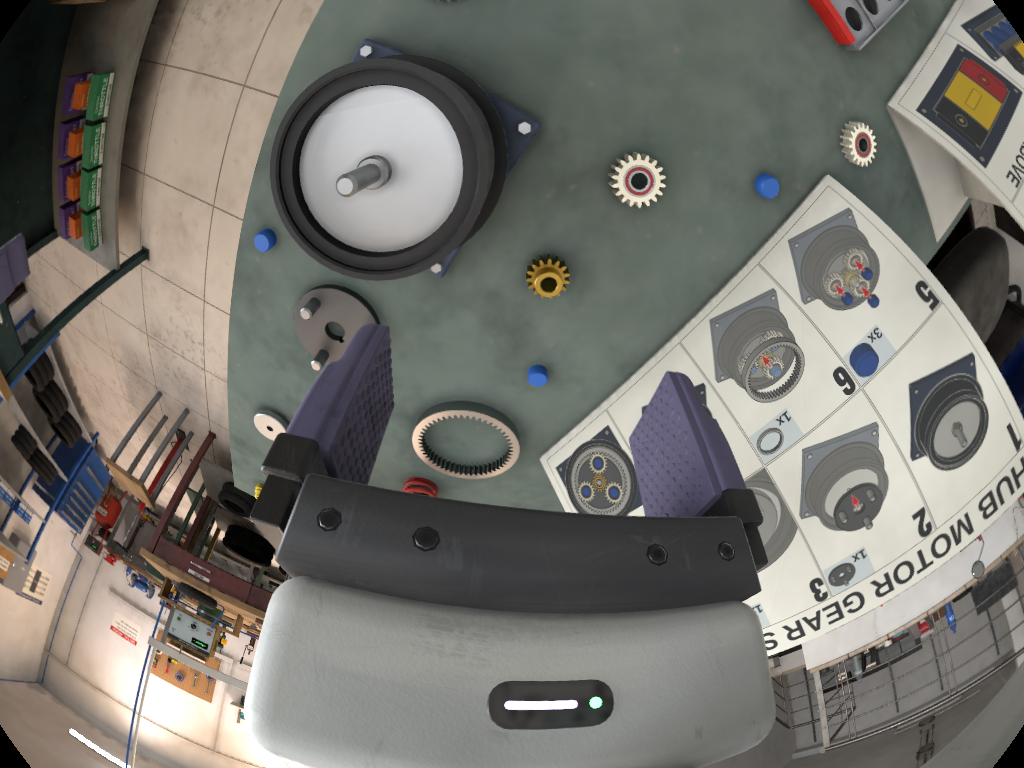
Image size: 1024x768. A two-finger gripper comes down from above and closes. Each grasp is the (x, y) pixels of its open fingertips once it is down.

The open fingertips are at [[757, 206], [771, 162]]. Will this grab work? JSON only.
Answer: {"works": true}

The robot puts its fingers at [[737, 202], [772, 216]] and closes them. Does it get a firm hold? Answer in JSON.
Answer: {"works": false, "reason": "misses"}

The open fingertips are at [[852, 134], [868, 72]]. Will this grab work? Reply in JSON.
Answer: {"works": false, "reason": "finger_hits_object"}

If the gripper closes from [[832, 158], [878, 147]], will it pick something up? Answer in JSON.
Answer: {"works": true}

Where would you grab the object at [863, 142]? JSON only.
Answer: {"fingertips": [[852, 174], [856, 110]]}

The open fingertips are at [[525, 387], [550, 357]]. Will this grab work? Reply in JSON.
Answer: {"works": true}

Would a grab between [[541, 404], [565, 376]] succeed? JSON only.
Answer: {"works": false, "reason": "misses"}

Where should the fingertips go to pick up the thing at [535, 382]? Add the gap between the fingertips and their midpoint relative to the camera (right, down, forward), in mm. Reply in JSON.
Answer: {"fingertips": [[516, 373], [560, 371]], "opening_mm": 41, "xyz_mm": [25, -11, 345]}

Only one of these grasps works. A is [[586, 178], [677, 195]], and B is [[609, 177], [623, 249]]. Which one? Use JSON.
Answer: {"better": "A", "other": "finger_hits_object"}

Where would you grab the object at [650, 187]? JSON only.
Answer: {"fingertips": [[613, 212], [656, 145]]}

